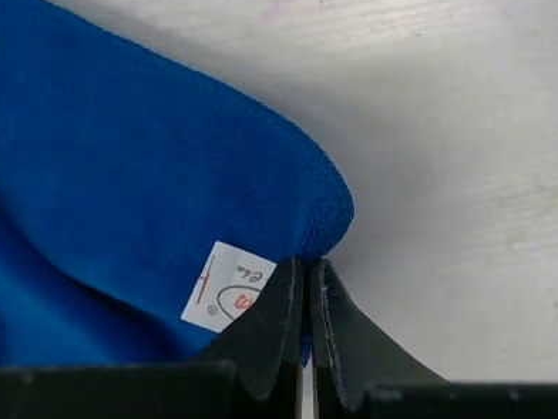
Camera-to-little white label at (228, 287) range?
Answer: 19.7 cm
How far off is pixel (399, 200) from whoever took this picture?
Answer: 18.8 cm
Compute the depth of pixel (167, 137) in camera coordinates.
Answer: 19.2 cm
Could you check if pixel (275, 99) is closer to the camera than 30 cm?
Answer: yes
What's the distance to pixel (66, 42) from the camera position?
Answer: 19.3 cm
What's the distance between the little white label at (228, 287) and pixel (41, 33)?
Answer: 10.8 cm
How far does pixel (296, 50) lie from the point of view of this shot?
Answer: 18.3 cm
Would pixel (41, 33) be more than 9.6 cm from the camera in this shot?
Answer: yes
